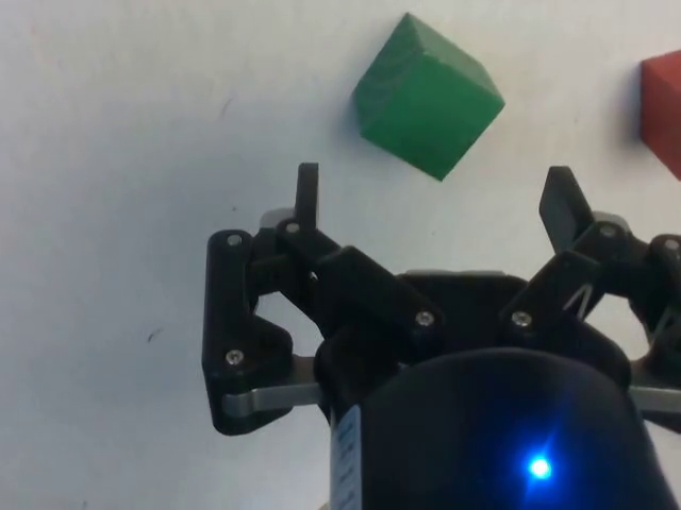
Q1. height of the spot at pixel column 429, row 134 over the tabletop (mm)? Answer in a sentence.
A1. It's 51 millimeters up.

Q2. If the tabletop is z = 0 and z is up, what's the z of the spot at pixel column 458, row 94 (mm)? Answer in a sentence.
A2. Its height is 52 millimeters.

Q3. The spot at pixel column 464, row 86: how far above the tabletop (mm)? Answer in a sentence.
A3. It's 52 millimeters up.

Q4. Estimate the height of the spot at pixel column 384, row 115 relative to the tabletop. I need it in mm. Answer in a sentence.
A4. It's 50 millimeters up.

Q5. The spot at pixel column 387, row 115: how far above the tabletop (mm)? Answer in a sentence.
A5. It's 50 millimeters up.

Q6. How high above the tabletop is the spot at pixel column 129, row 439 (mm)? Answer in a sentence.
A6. Its height is 0 millimeters.

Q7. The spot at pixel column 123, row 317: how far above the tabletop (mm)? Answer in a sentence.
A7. It's 0 millimeters up.

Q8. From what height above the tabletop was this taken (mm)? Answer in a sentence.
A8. It's 324 millimeters up.

